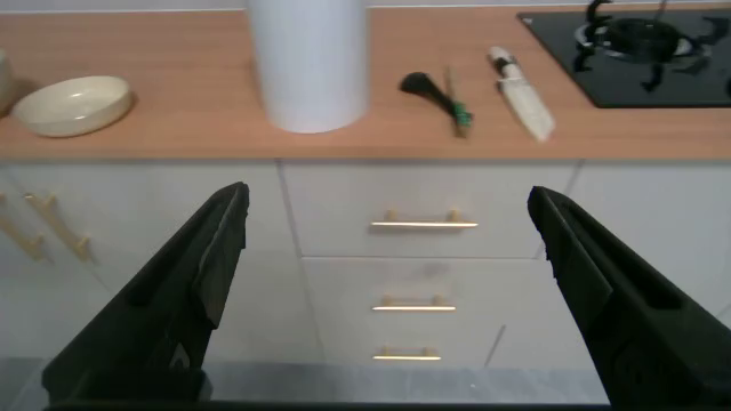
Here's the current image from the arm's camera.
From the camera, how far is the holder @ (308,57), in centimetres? 36.0
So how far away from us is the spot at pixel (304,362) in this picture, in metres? 0.840
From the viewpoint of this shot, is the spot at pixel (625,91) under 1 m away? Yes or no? Yes.
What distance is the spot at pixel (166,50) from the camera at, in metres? 0.605
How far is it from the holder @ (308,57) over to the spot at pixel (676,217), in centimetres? 49.3
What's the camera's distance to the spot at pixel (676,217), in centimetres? 47.6
